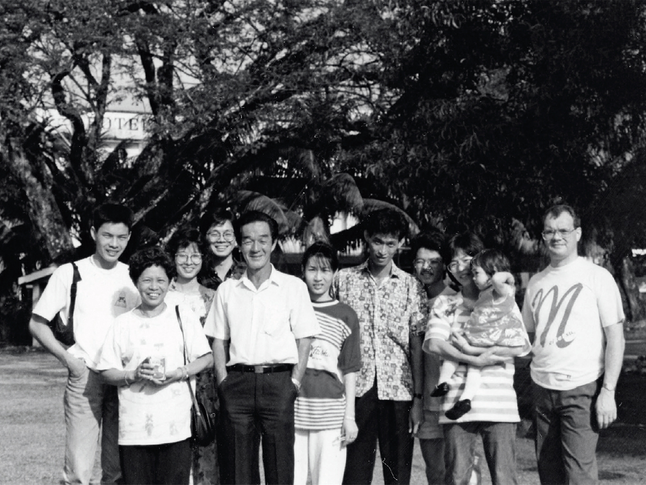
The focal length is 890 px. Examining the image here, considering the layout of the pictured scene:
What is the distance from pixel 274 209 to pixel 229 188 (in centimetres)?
173

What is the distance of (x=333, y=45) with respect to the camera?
16609 millimetres

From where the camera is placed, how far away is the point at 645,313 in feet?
109

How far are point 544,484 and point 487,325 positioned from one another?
939 mm

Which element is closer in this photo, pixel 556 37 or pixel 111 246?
pixel 111 246

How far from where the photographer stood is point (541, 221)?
11.2 metres

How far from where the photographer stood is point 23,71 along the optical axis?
15.8m

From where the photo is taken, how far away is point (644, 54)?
9658mm

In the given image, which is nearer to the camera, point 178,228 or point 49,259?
point 178,228

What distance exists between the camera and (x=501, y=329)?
455 cm

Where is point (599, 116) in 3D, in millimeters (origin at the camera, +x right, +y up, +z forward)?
(3109, 1415, 10065)

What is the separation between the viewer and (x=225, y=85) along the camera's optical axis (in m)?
15.8

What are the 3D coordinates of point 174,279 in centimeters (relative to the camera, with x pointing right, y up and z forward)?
(-91, -23, 549)

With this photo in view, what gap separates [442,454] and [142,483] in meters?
1.69

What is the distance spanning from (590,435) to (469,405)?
733mm

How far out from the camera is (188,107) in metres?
16.2

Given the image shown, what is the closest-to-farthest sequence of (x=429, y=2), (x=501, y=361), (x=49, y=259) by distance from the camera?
(x=501, y=361)
(x=429, y=2)
(x=49, y=259)

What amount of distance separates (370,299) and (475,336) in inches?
35.2

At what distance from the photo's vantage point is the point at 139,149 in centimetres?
2546

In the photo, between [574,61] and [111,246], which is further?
[574,61]

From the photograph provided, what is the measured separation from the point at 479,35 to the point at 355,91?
5.88m

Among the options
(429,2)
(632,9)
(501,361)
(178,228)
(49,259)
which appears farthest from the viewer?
(49,259)

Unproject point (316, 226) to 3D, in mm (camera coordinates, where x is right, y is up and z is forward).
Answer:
(-134, 301, 17297)
